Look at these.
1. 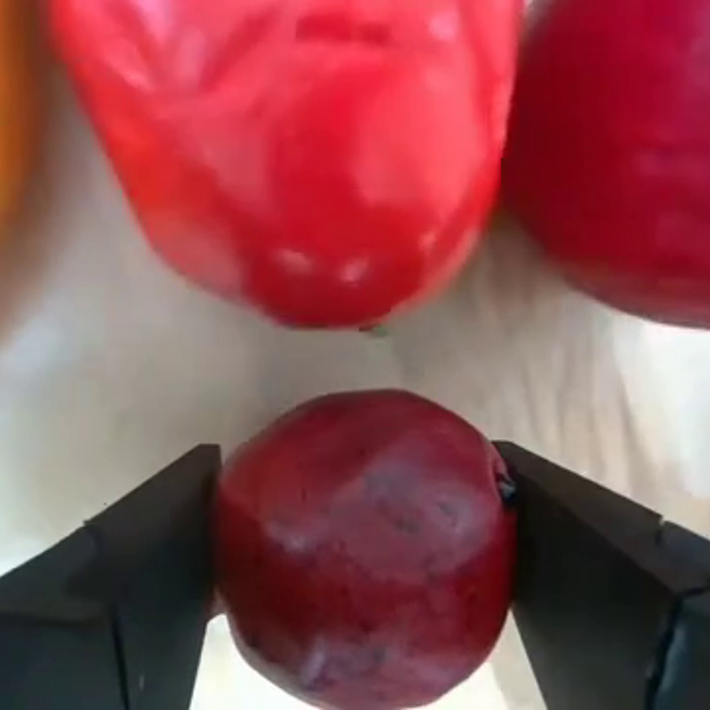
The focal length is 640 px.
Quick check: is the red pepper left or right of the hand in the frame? left
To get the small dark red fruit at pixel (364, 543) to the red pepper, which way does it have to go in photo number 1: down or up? up
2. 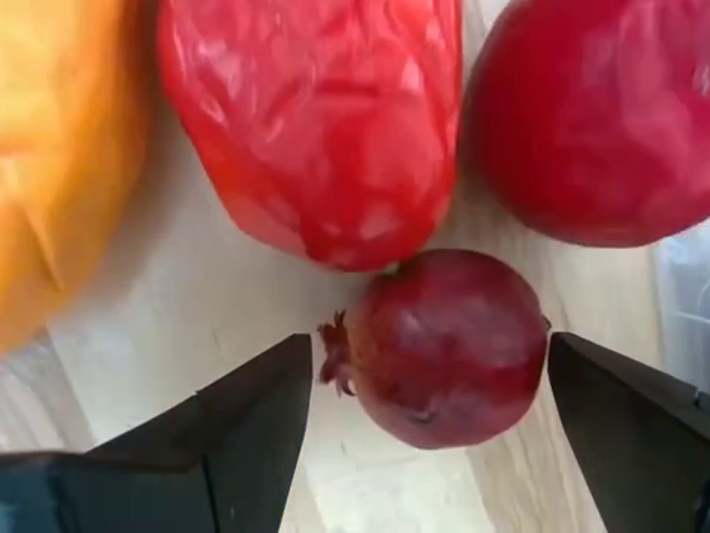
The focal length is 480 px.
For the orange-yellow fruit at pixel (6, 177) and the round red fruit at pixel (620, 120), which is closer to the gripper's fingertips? the round red fruit
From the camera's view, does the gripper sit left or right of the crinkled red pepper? right
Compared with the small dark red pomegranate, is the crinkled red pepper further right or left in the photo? left
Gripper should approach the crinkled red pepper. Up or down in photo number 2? up
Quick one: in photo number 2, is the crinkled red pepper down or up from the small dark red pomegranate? up
